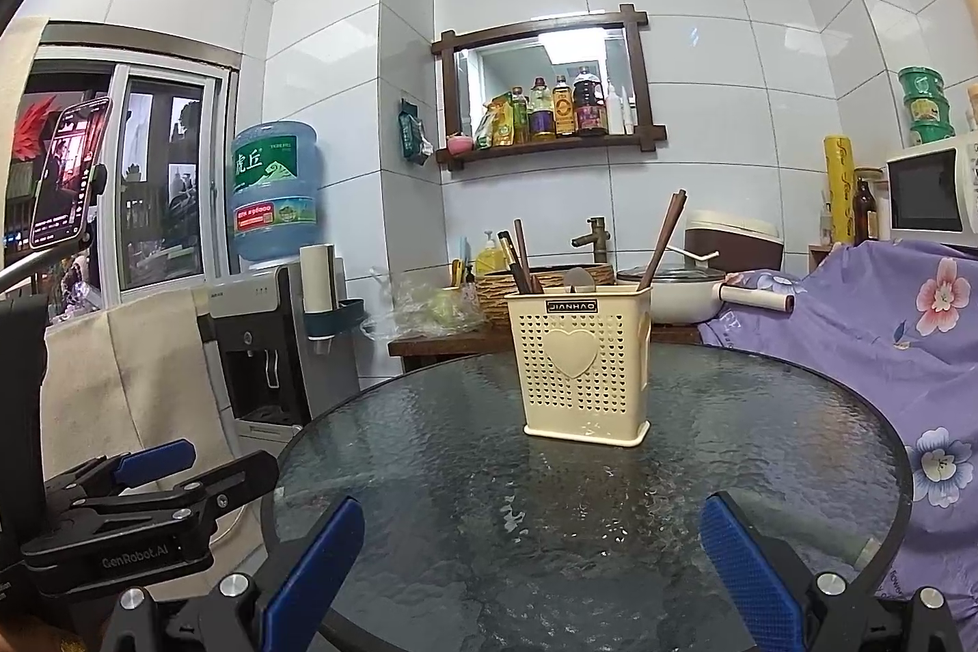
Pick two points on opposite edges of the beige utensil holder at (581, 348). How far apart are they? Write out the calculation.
True span ≈ 15.7 cm
Edge pixels: (577, 292), (581, 441)
Span in the image = √((581 - 577)² + (441 - 292)²) = 149 px
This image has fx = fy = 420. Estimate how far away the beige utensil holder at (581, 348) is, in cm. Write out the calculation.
Depth = focal length × true span / span in the image = 420 × 15.7 / 149 = 44.3 cm
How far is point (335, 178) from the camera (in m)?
1.051
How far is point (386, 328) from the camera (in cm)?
110.0
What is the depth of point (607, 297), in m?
0.382
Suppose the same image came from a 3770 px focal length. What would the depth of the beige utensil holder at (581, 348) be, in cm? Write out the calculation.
Depth = focal length × true span / span in the image = 3770 × 15.7 / 149 = 397.2 cm
